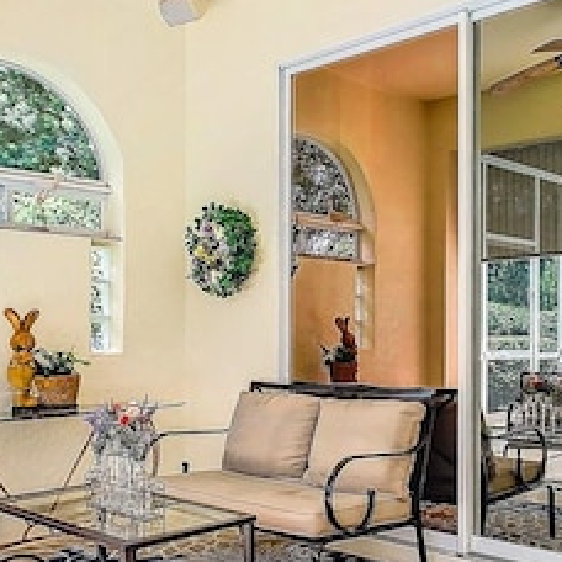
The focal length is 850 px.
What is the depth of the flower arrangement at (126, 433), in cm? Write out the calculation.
Edges: (89, 433), (158, 433)
Physical size ≈ 28.2 cm
Apparent size = 158 − 89 = 69 px
Distance = focal length × physical size / apparent size = 850 × 28.2 / 69 = 347.4 cm
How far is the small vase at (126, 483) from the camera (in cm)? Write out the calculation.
Edges: (122, 450), (122, 517)
Physical size ≈ 27.3 cm
Apparent size = 517 − 450 = 67 px
Distance = focal length × physical size / apparent size = 850 × 27.3 / 67 = 346.3 cm
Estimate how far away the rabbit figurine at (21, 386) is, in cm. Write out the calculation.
Edges: (19, 357), (22, 409)
Physical size ≈ 27.8 cm
Apparent size = √((22 − 19)² + (409 − 357)²) = 52 px
Distance = focal length × physical size / apparent size = 850 × 27.8 / 52 = 454.4 cm
